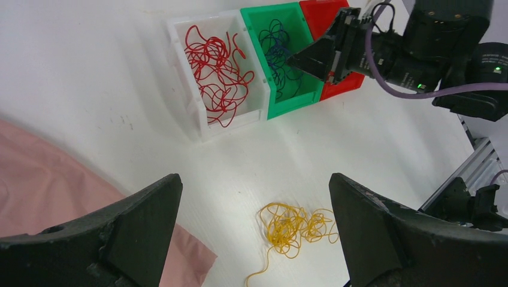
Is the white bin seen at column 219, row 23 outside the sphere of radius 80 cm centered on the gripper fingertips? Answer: No.
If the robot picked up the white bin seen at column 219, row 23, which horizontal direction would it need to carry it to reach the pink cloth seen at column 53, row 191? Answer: Left.
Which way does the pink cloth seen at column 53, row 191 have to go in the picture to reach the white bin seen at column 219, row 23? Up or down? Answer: Up.
